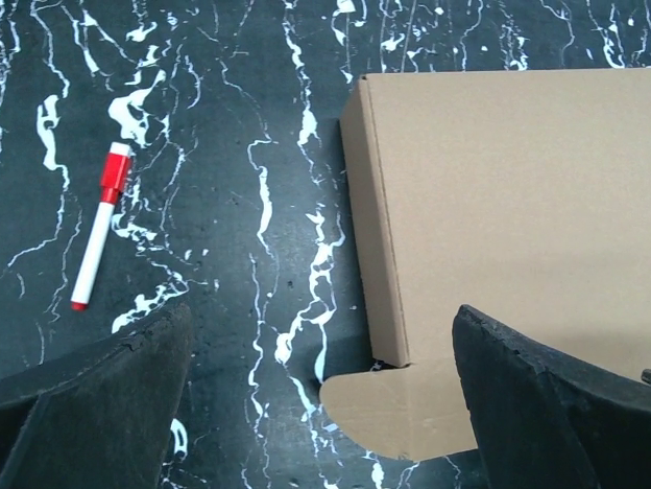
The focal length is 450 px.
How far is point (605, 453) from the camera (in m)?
0.067
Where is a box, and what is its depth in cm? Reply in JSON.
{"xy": [537, 213], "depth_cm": 29.3}
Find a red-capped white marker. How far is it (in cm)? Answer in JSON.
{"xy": [117, 166], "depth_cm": 29.6}
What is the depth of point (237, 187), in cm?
32.1
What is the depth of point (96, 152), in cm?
30.6
